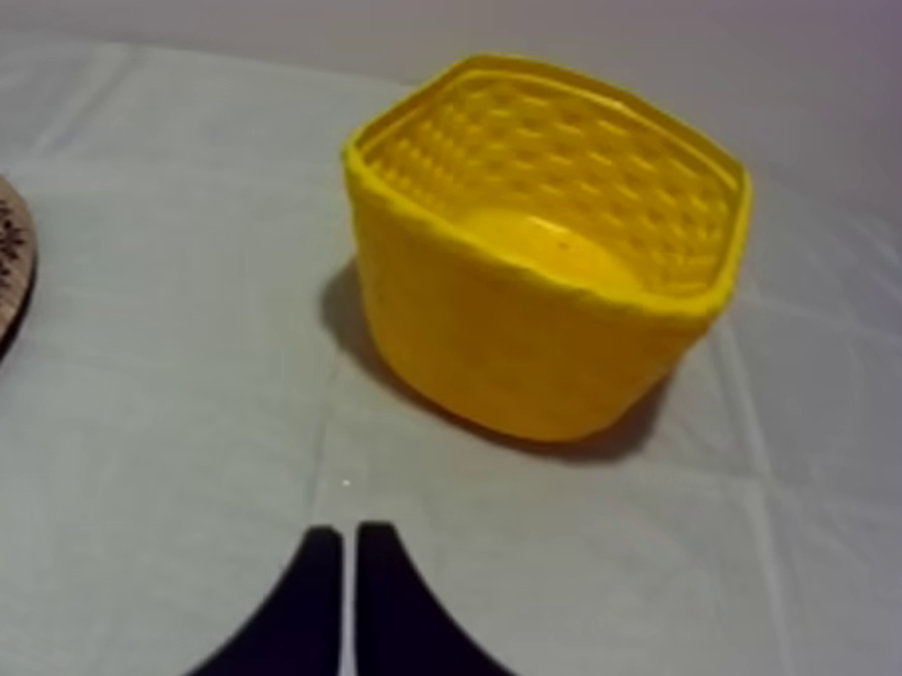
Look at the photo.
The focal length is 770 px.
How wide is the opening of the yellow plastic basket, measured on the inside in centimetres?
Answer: 21.6
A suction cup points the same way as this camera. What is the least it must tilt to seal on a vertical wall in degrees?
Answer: 41
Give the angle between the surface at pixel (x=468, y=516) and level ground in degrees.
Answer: 0
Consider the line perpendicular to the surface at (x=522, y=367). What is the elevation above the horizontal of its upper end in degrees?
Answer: 7
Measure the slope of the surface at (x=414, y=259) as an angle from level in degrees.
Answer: 83
